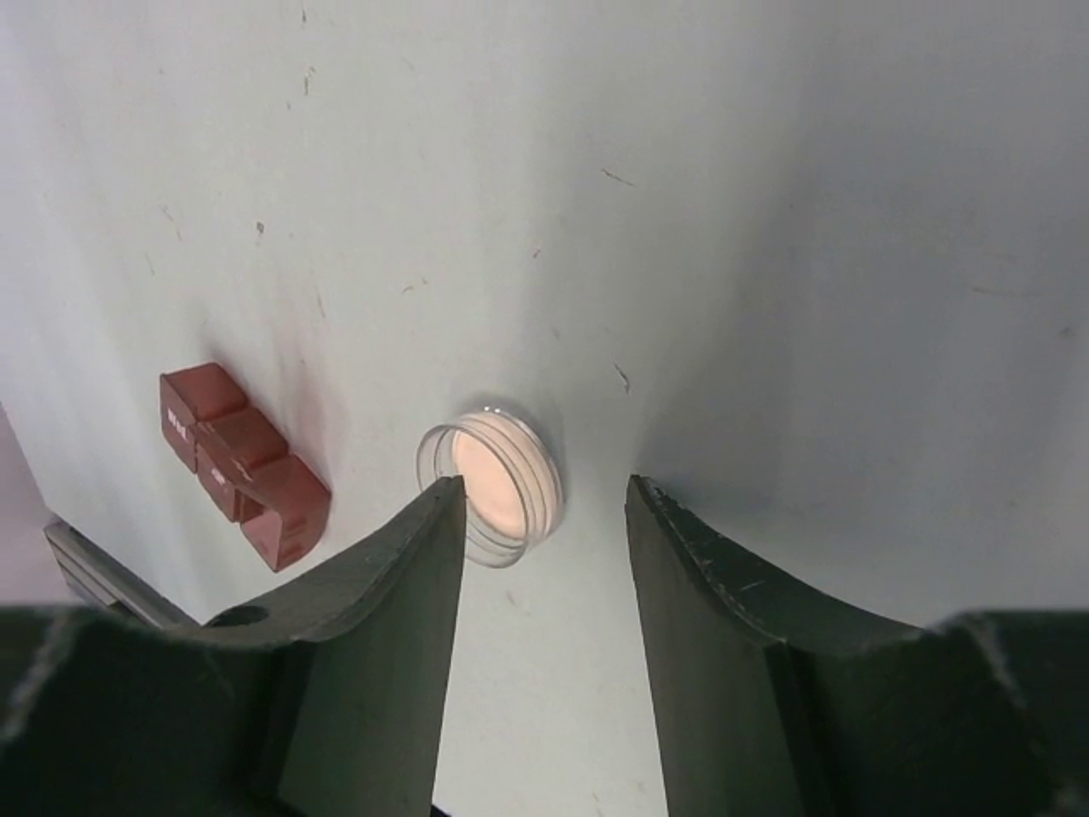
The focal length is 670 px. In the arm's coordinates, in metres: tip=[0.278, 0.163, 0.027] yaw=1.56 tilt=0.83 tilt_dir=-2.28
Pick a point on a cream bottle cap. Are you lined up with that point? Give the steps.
Cream bottle cap: at (496, 487)
Where the gripper would land if lowered straight down: (587, 465)
Offset right in the image ≈ -0.025 m
Offset up in the image ≈ -0.013 m
Image right, in the arm's axes = (cos(yaw), sin(yaw)) = (cos(1.56), sin(1.56)) = (0.011, 1.000)
Image up, in the arm's axes = (-sin(yaw), cos(yaw)) = (-1.000, 0.011)
Move = offset right × image right + offset up × image up = -0.025 × (0.011, 1.000) + (-0.013) × (-1.000, 0.011) = (0.013, -0.025) m
Goal = tip + move = (0.278, 0.163) + (0.013, -0.025) = (0.291, 0.138) m
Distance to move = √(0.013² + (-0.025)²) = 0.028 m
Lined up (within 0.02 m)? 0.028 ≥ 0.02, so no
